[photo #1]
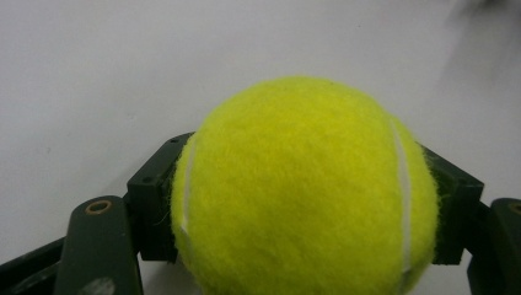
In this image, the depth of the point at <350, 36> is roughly 6 in.
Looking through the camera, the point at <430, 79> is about 6 in away.
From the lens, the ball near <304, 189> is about 2 in away.
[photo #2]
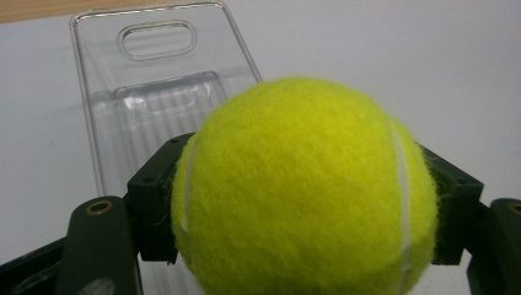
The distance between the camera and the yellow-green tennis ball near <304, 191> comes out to 2 in.
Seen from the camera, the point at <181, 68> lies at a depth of 10 in.
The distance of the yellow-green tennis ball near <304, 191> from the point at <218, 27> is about 11 in.
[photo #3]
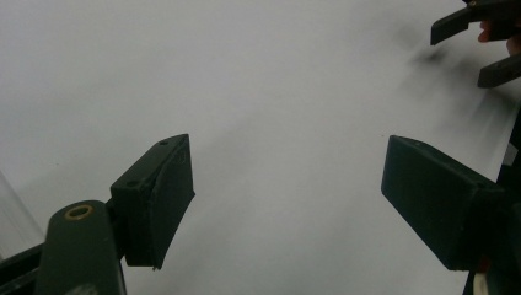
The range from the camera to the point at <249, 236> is 7 in.
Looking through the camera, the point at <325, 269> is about 7 in away.
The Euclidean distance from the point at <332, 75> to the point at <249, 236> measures 7 in.
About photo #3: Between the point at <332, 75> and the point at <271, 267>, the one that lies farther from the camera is the point at <332, 75>.
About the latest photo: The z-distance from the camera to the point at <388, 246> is 8 in.
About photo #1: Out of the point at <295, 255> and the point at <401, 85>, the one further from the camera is the point at <401, 85>.
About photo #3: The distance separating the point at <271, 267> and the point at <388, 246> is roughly 4 in.
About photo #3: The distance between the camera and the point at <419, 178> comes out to 3 in.
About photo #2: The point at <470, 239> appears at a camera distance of 3 in.
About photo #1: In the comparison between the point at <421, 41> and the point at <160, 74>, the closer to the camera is the point at <160, 74>.
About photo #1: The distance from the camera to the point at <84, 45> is 5 in.
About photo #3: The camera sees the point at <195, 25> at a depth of 9 in.
